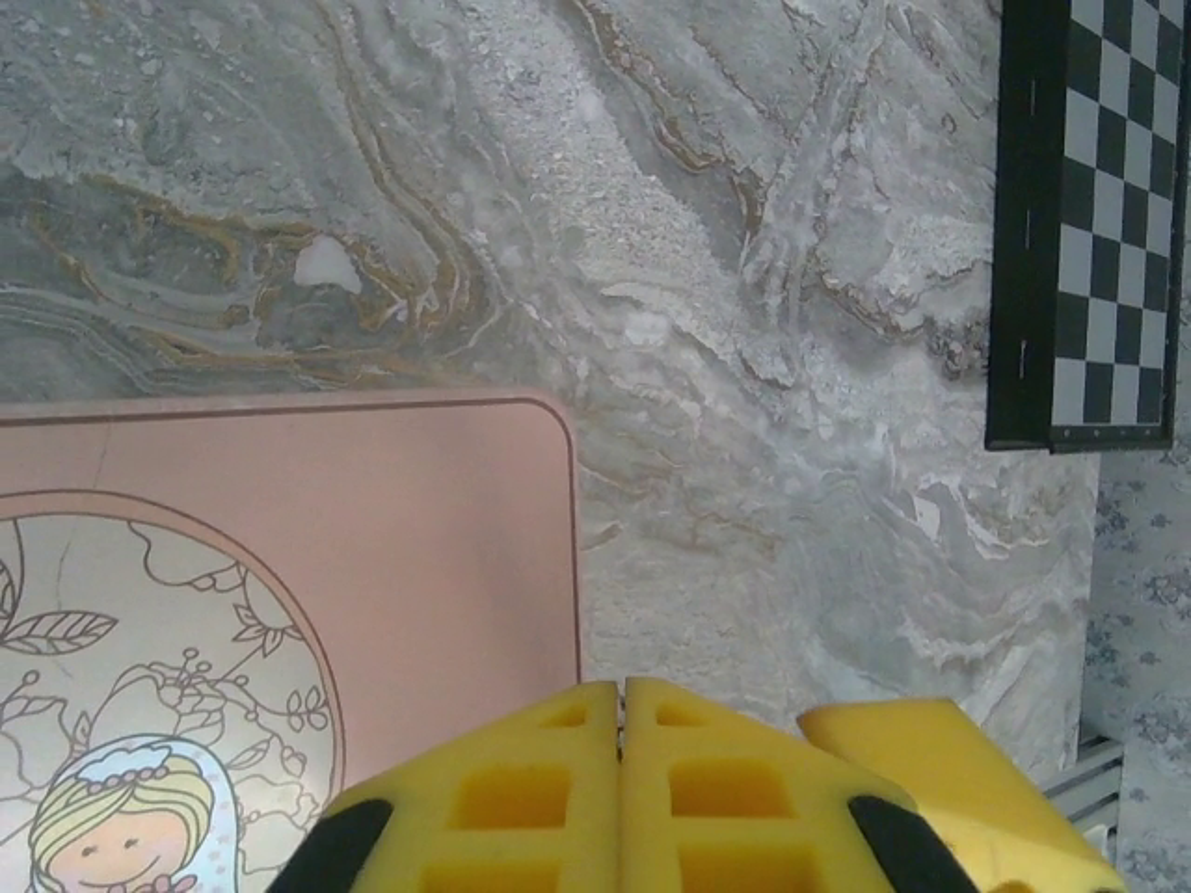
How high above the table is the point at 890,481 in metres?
0.000
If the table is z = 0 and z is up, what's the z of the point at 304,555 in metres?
0.086
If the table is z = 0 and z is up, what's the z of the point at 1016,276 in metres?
0.017
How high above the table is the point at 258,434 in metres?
0.086
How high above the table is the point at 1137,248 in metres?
0.041
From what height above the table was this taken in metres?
0.256
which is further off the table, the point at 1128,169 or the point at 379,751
point at 379,751
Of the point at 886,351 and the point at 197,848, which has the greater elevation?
point at 197,848
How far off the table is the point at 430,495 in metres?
0.086
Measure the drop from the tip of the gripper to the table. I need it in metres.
0.181
